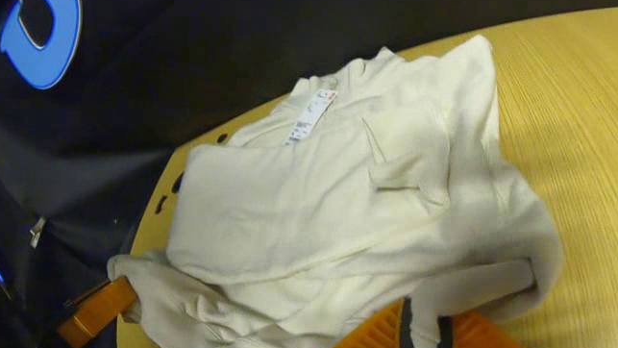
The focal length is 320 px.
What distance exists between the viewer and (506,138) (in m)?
0.227

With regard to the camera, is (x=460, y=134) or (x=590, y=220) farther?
(x=460, y=134)

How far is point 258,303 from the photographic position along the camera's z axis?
266 millimetres

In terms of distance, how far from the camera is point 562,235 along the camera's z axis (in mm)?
152

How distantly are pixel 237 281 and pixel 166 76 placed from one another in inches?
15.46

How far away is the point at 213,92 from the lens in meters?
0.513

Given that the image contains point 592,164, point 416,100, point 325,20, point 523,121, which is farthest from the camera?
point 325,20

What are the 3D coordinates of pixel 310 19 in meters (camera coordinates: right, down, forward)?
(-0.014, -0.224, 0.360)

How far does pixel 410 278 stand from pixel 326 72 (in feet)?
1.223

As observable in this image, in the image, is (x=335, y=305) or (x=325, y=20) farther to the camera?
(x=325, y=20)

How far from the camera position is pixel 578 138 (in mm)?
179

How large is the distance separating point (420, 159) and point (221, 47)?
0.348 meters

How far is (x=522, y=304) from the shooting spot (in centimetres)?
12.9

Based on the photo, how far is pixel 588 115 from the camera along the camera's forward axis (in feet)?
0.594

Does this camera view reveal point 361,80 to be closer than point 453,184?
No

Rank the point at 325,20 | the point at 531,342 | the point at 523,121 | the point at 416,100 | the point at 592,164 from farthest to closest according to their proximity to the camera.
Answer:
the point at 325,20, the point at 416,100, the point at 523,121, the point at 592,164, the point at 531,342

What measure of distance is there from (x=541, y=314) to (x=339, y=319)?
0.479 feet

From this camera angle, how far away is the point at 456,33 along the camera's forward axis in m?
0.352

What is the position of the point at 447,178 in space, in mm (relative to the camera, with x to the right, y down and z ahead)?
(103, 4, 214)

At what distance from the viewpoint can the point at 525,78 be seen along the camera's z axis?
0.819 feet

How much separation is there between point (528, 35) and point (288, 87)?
0.376 m

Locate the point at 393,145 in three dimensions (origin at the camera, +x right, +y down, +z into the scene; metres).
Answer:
(0.071, -0.027, 0.252)

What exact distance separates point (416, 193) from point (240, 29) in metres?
0.338
